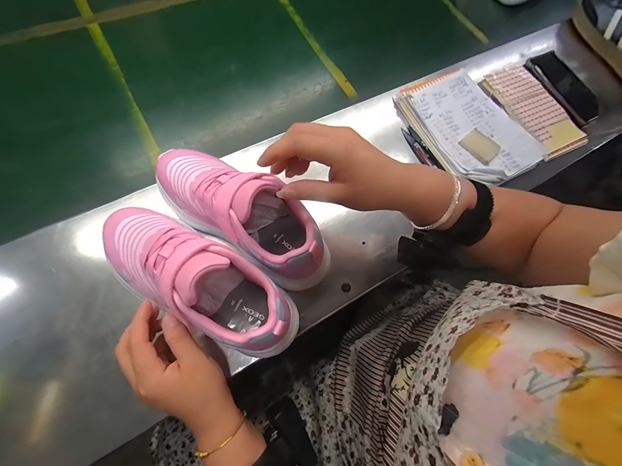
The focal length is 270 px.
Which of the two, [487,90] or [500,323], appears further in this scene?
[487,90]

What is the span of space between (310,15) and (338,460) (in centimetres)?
96.1

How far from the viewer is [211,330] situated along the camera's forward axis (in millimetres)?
240

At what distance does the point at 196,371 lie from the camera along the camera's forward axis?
24.3 cm

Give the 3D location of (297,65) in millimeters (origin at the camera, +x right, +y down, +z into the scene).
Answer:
(-26, -319, 511)

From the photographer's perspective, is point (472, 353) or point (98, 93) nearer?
point (472, 353)

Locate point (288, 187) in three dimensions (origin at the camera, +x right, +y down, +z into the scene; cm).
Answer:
(-2.0, -4.0, 23.5)

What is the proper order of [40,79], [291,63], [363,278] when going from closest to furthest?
1. [363,278]
2. [291,63]
3. [40,79]

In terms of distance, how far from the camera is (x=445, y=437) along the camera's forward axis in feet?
0.60

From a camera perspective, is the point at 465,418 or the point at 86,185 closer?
the point at 465,418

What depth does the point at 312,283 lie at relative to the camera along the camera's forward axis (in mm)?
316

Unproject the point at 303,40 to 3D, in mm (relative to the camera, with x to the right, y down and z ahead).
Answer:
(-15, -382, 531)

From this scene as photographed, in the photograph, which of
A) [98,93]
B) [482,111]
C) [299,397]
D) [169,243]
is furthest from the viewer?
[98,93]

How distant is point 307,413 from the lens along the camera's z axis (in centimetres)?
39.1

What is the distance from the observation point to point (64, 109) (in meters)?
0.84

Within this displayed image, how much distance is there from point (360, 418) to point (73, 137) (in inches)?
45.04

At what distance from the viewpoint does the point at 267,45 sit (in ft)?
1.74

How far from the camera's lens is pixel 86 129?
2.929 feet

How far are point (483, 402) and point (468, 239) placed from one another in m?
0.16

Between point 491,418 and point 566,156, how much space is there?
0.50 metres

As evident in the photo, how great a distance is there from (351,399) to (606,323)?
28.7 centimetres

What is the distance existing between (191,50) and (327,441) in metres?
0.64

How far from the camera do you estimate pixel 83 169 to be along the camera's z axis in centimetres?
92.2
